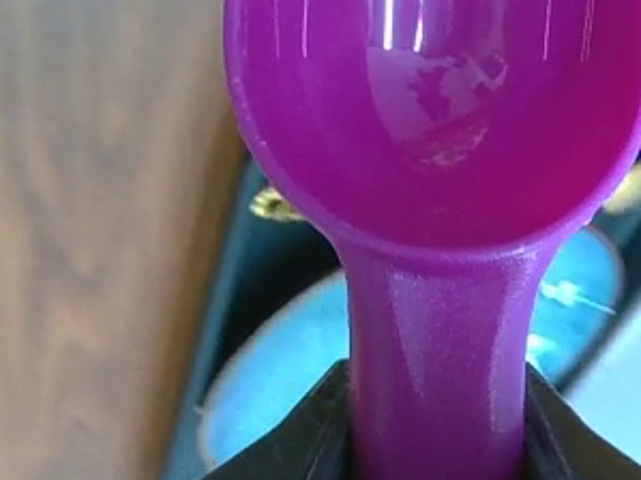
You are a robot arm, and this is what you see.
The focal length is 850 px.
the spot at pixel [179, 148] range from camera: 28.0 centimeters
the spot at pixel [453, 288] z distance from camera: 9.7 centimeters
the spot at pixel [616, 84] depth estimate: 10.2 centimeters
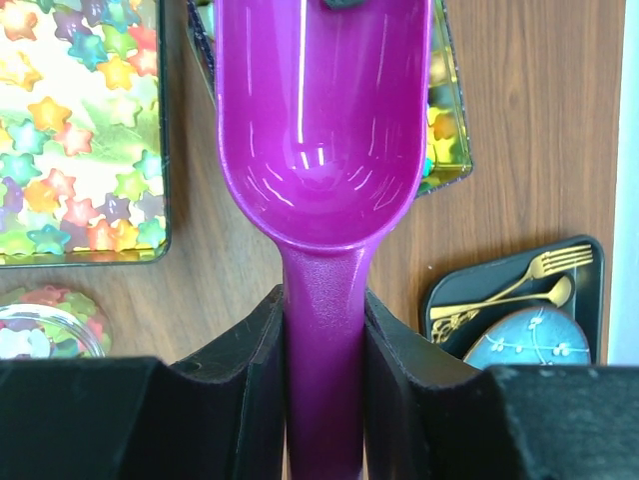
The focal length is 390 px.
the spot at pixel [519, 122] range from camera: 38.9 centimeters
the spot at pixel [490, 331] z distance from camera: 39.0 centimeters
the spot at pixel [364, 132] depth estimate: 12.2 centimeters
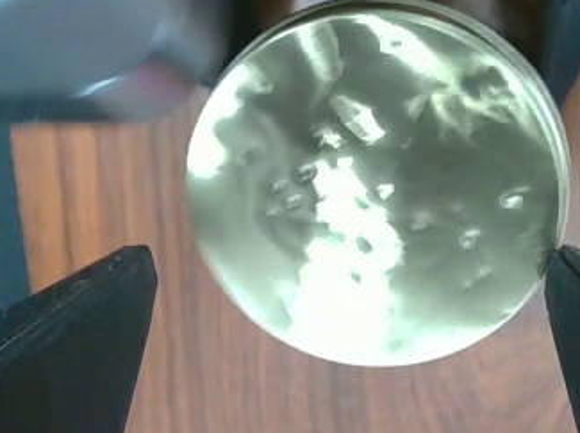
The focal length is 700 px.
the spot at pixel [343, 257] range from camera: 15.6 centimeters
the spot at pixel [573, 323] z distance from camera: 12.7 centimeters
the spot at pixel [361, 2] depth estimate: 14.1 centimeters
